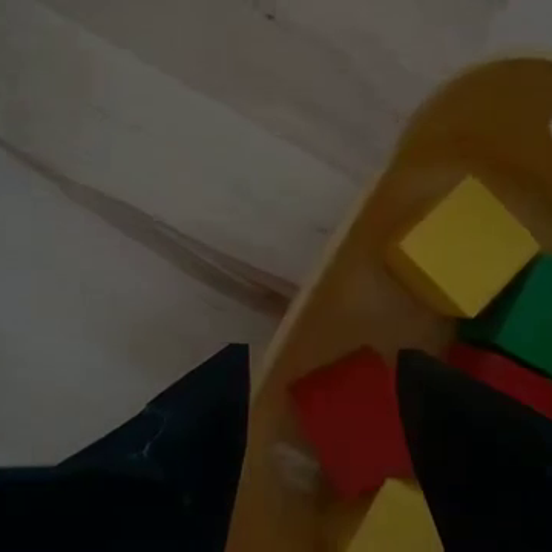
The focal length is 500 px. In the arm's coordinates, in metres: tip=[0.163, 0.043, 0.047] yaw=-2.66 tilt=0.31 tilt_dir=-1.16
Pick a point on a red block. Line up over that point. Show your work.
Red block: at (345, 417)
Spot straight below the gripper: (311, 332)
Error right in the image: about 0.009 m
Error up in the image: about -0.023 m
Image right, in the arm's axes = (cos(yaw), sin(yaw)) = (cos(-2.66), sin(-2.66)) = (-0.886, -0.463)
Image up, in the arm's axes = (-sin(yaw), cos(yaw)) = (0.463, -0.886)
Move = error right * image right + error up * image up = 0.009 * (-0.886, -0.463) + (-0.023) * (0.463, -0.886) = (-0.019, 0.016) m
Target = tip + move = (0.163, 0.043) + (-0.019, 0.016) = (0.144, 0.059) m
Length of the move = sqrt((-0.019)^2 + 0.016^2) = 0.025 m
Lined up already (within 0.02 m)? 0.025 >= 0.02, so no
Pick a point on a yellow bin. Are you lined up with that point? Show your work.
Yellow bin: at (506, 138)
Spot straight below the gripper: (311, 332)
Error right in the image: about 0.054 m
Error up in the image: about 0.058 m
Image right, in the arm's axes = (cos(yaw), sin(yaw)) = (cos(-2.66), sin(-2.66)) = (-0.886, -0.463)
Image up, in the arm's axes = (-sin(yaw), cos(yaw)) = (0.463, -0.886)
Move = error right * image right + error up * image up = 0.054 * (-0.886, -0.463) + 0.058 * (0.463, -0.886) = (-0.021, -0.076) m
Target = tip + move = (0.163, 0.043) + (-0.021, -0.076) = (0.142, -0.033) m
Length of the move = sqrt((-0.021)^2 + (-0.076)^2) = 0.079 m
Lined up (within 0.02 m)? 0.079 >= 0.02, so no
